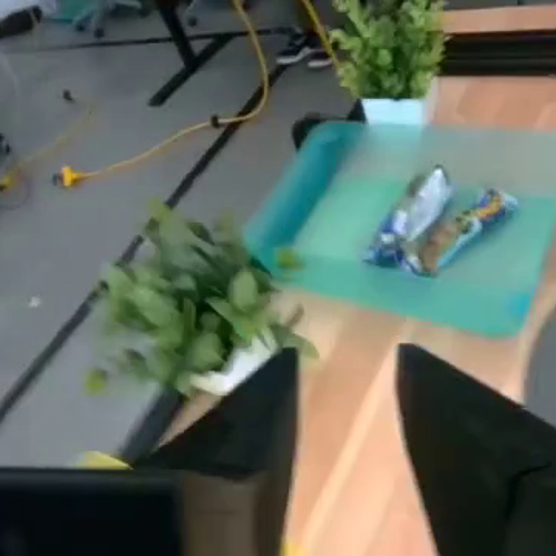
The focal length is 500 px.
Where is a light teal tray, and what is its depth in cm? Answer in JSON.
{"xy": [342, 184], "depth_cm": 57.6}
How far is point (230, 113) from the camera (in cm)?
254.2
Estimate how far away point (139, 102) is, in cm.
294.3
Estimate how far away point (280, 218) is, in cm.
51.9
